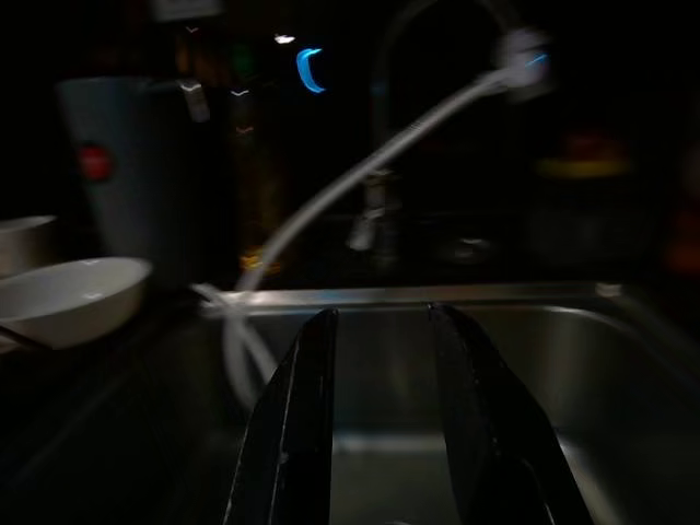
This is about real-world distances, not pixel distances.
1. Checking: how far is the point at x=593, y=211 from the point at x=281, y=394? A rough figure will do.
51 cm
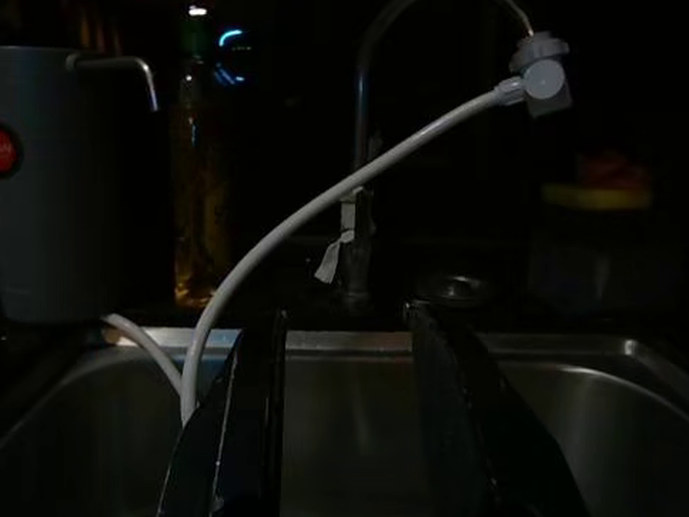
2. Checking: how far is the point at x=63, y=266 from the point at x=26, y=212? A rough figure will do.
6 cm
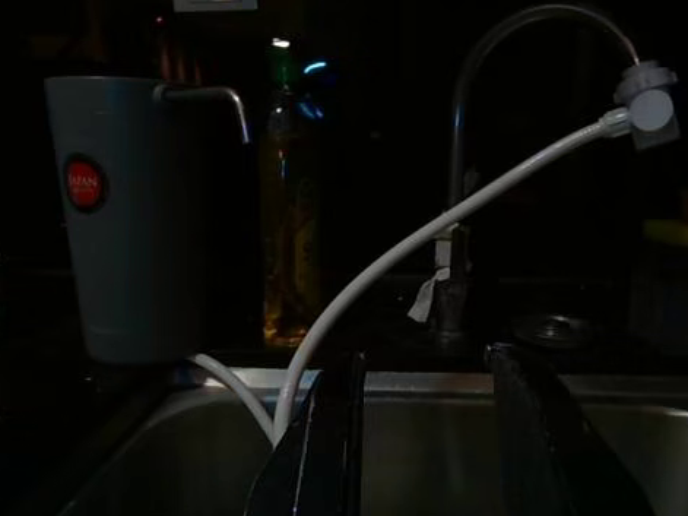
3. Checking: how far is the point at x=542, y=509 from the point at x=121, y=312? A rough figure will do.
49 cm
